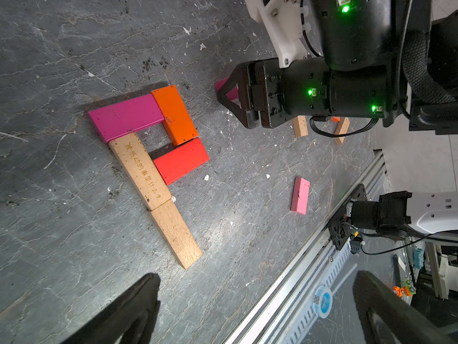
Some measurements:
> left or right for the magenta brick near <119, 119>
left
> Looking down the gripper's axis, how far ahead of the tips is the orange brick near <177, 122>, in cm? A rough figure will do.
roughly 17 cm
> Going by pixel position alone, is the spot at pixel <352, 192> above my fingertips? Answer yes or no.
yes
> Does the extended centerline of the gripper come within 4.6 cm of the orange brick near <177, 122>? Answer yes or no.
no
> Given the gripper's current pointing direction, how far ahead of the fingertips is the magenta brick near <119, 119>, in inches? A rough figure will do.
roughly 5 in
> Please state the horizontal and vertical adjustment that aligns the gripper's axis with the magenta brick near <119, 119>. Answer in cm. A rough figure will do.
left by 13 cm, then up by 4 cm
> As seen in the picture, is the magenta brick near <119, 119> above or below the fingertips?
above
